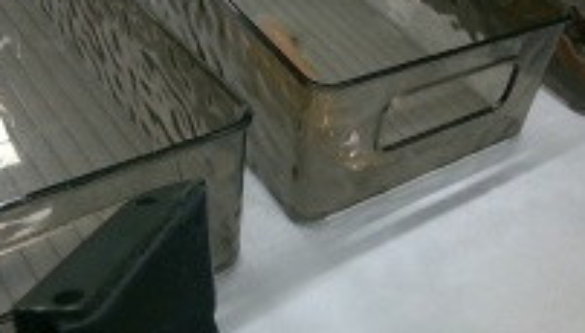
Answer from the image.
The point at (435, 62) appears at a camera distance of ten inches.
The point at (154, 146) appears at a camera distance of twelve inches.
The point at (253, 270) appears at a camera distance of ten inches.
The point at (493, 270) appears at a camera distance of eleven inches.
